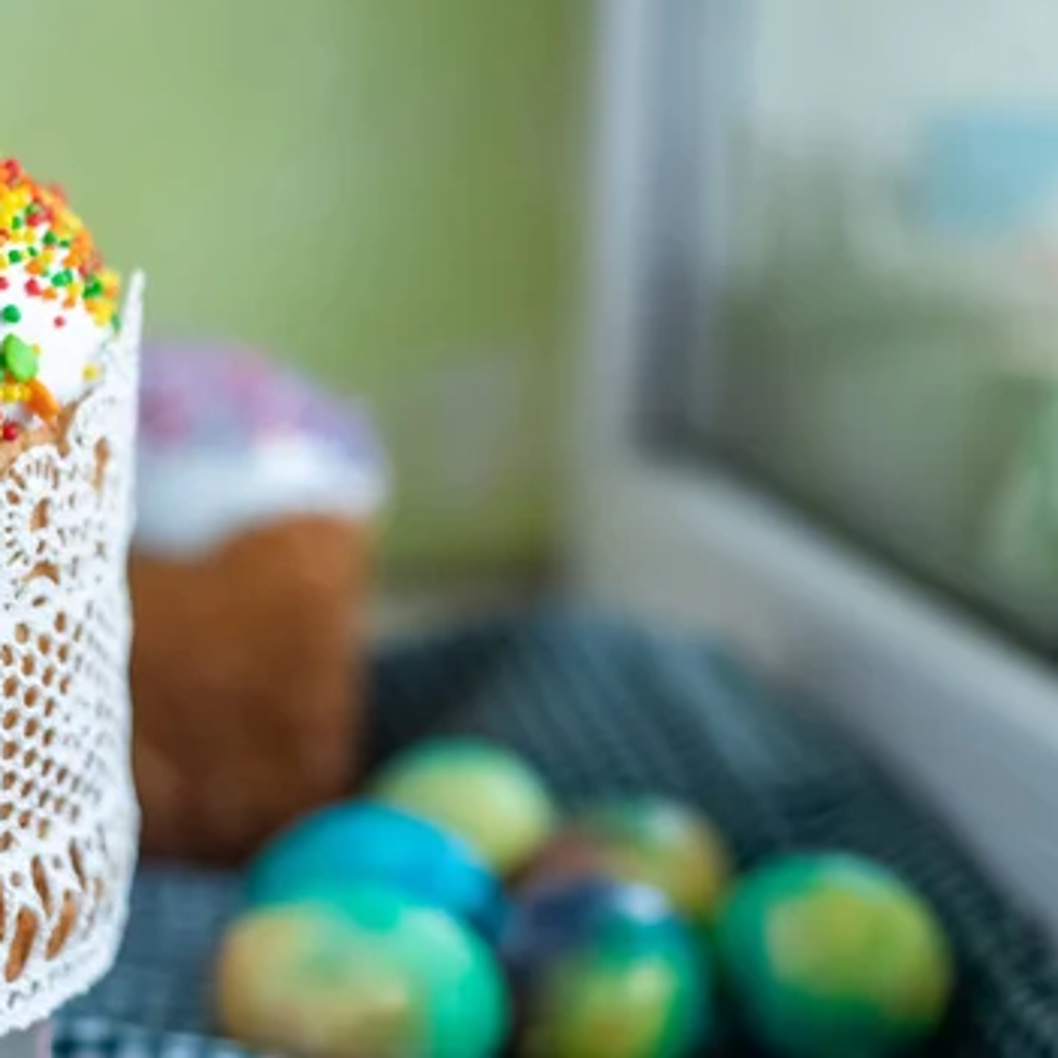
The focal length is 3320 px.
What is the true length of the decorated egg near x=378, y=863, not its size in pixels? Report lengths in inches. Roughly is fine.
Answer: 2 in
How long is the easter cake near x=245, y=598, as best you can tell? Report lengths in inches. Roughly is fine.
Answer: 5 in
